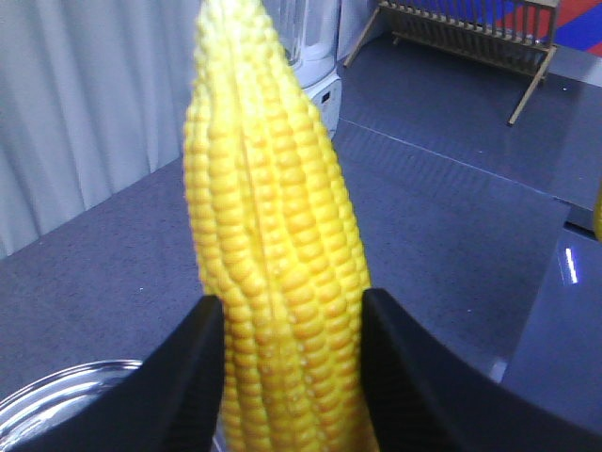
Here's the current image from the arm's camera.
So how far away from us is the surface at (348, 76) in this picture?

about 1138 mm

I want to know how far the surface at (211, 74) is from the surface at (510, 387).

about 649 mm

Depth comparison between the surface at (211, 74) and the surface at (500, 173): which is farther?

the surface at (500, 173)

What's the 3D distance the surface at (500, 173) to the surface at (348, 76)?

about 447 mm

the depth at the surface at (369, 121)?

about 981 mm

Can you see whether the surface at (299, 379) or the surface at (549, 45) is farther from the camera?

the surface at (549, 45)

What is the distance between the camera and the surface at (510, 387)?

about 613 mm

